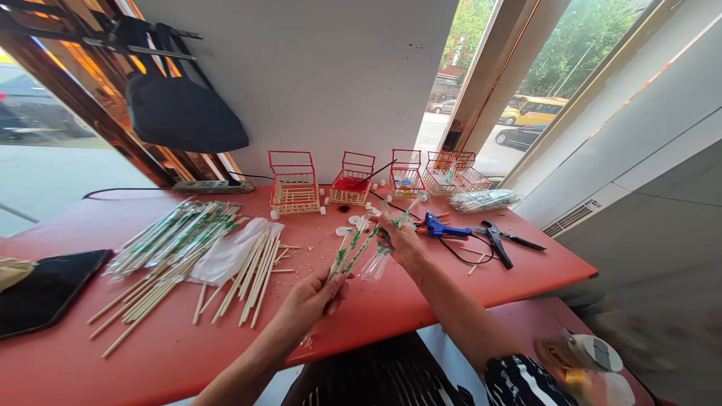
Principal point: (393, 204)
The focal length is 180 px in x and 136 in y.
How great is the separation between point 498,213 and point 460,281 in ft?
1.224

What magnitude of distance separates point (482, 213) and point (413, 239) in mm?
408

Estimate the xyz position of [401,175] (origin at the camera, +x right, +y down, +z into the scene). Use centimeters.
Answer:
(2.9, -13.4, 61.9)

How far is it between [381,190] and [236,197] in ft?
1.414

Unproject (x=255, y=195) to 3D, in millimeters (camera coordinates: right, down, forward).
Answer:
(-415, -38, 545)

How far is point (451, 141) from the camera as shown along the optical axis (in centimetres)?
103.4

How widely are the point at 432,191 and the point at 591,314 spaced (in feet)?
3.597

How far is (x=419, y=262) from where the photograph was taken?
11.52 inches

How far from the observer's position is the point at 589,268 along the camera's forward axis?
0.444 m

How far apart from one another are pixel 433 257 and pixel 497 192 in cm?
39.7

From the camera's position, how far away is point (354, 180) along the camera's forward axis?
1.822 ft

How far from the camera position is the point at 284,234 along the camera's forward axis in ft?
1.404

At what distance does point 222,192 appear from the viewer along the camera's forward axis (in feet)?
1.707

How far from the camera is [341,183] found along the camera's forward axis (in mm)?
552

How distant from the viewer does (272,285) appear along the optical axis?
32.1 centimetres

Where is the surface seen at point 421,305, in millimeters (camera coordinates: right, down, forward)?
(49, 227, 306)

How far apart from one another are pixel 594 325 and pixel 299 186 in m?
1.420

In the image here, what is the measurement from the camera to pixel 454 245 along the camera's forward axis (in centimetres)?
46.1
